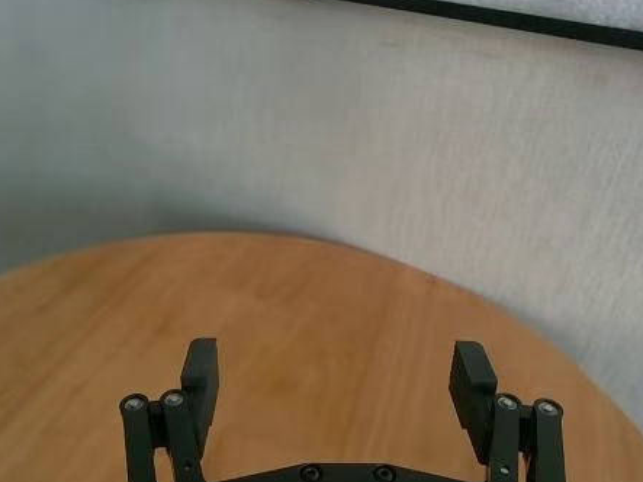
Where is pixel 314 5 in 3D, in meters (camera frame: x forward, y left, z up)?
(0.495, 0.006, 0.209)

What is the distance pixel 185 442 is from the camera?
129mm

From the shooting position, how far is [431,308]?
1.672 feet

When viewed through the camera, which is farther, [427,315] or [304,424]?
[427,315]

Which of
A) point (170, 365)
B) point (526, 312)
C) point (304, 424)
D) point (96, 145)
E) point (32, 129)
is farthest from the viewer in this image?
point (32, 129)

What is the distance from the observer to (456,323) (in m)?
0.49

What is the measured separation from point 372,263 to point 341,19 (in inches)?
9.00

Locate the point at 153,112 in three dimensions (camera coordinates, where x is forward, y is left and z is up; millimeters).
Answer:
(672, 202, 154)

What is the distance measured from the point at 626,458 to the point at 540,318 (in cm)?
14.4

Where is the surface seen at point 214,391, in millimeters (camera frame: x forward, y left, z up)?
(158, 29, -41)

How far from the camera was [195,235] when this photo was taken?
1.908 feet

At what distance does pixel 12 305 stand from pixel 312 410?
0.878 feet

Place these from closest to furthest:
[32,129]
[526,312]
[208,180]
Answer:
[526,312], [208,180], [32,129]

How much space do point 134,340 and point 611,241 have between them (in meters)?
0.38

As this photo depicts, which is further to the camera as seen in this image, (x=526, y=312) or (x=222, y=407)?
(x=526, y=312)

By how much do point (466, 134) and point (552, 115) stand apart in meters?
0.07

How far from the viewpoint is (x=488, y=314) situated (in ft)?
1.66

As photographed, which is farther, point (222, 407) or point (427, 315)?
point (427, 315)

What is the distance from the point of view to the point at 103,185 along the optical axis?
79.2 centimetres

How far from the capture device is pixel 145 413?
0.449 ft

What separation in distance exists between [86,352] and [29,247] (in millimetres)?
670

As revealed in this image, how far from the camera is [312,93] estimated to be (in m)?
0.54

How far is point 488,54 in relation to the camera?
43.6 centimetres
